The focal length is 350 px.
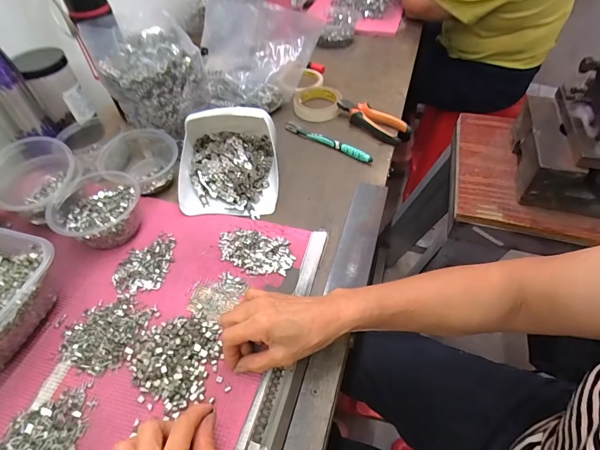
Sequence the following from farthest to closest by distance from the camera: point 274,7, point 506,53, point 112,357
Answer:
point 506,53, point 274,7, point 112,357

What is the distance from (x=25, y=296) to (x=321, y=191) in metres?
0.41

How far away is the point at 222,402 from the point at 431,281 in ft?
0.84

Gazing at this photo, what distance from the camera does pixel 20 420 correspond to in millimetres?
350

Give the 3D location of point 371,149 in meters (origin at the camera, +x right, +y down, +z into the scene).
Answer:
(0.129, -0.137, 0.633)

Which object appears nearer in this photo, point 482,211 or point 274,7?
point 482,211

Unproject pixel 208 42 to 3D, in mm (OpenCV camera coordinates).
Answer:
(-174, -348, 666)

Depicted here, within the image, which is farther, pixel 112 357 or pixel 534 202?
pixel 534 202

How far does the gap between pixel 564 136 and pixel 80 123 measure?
0.82 meters

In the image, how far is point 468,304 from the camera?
36.4 cm

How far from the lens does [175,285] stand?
451 millimetres

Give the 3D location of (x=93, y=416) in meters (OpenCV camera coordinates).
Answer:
(-0.209, 0.194, 0.354)

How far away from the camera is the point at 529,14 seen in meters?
0.90

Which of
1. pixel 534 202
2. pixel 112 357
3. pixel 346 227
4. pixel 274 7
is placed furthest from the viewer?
pixel 274 7

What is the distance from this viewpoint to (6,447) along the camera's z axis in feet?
1.09

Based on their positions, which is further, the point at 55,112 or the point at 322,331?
the point at 55,112

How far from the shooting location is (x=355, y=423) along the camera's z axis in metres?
0.93

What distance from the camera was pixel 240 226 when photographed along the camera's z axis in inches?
20.06

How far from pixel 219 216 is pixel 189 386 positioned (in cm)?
24.1

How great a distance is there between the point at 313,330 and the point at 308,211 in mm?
235

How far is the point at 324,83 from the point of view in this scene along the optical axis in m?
0.79

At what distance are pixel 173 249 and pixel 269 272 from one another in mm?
141

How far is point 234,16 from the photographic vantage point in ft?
2.13
